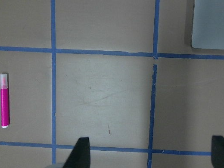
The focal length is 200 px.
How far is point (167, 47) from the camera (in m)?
0.467
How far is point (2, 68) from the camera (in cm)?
48.0
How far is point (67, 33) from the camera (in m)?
0.468
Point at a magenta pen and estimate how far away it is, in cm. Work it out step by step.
Position in the image: (4, 100)
Edges: (4, 73), (5, 127)
Size in the image = √((5 - 4)² + (127 - 73)²) = 54 px
Physical size ≈ 13.4 cm
Depth = focal length × physical size / size in the image = 200 × 13.4 / 54 = 49.6 cm
